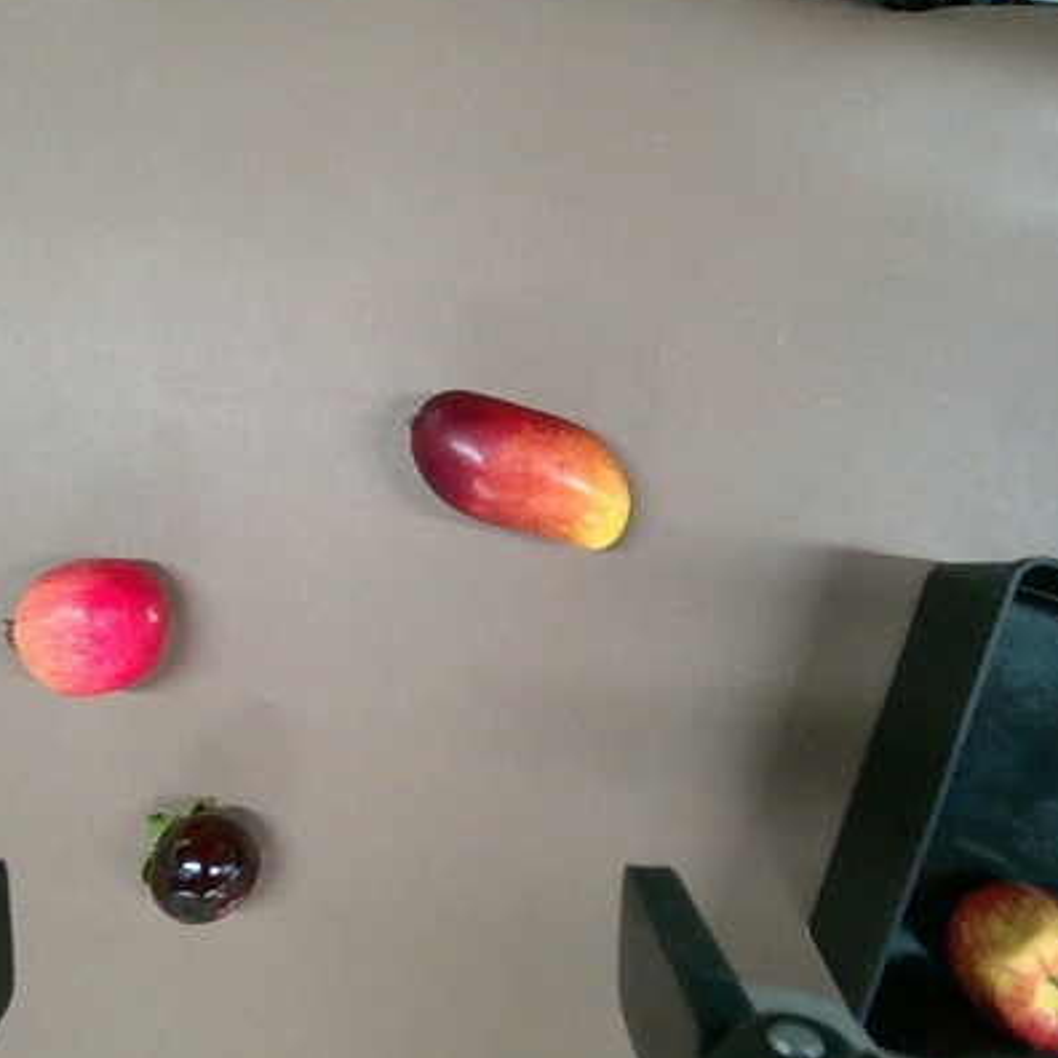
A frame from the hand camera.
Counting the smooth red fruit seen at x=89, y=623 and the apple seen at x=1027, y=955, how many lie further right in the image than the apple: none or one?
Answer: None
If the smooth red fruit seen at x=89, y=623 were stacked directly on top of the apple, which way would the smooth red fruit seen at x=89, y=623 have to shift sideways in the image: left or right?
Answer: Right
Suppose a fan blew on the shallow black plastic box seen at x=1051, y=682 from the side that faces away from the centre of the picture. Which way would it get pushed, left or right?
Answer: Left
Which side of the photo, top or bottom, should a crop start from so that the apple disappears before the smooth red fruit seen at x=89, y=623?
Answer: Bottom
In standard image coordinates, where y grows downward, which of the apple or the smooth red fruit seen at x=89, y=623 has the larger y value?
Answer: The apple
